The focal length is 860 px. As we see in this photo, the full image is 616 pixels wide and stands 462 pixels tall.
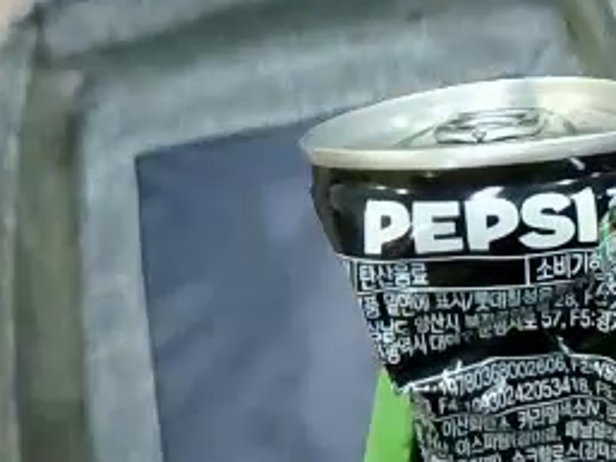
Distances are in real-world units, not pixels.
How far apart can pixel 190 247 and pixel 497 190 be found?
248 mm

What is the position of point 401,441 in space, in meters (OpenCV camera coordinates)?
(0.013, 0.030, 0.118)

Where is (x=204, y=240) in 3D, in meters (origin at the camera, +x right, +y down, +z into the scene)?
(-0.041, 0.004, 0.337)

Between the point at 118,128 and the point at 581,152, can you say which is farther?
the point at 118,128

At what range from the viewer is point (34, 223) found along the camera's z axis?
302 millimetres

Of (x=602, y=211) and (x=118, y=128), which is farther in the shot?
(x=118, y=128)

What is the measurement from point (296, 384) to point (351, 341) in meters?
0.026

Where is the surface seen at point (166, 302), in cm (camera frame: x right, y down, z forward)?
(-5.6, 2.8, 33.6)

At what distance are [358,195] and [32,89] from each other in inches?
9.11

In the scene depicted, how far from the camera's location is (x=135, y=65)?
33.4cm

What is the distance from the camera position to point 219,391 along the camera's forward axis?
320 mm

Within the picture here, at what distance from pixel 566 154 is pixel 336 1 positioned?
235 mm

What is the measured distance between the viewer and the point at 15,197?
0.290 meters

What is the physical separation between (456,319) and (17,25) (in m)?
0.243

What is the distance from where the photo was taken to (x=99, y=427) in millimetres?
320

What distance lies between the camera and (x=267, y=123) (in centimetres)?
34.5

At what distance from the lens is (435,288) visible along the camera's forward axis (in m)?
0.107

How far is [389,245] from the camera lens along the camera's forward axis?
0.351 feet

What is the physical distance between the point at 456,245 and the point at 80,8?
0.241m

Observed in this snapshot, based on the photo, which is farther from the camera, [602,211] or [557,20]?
[557,20]

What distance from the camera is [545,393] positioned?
0.107 m
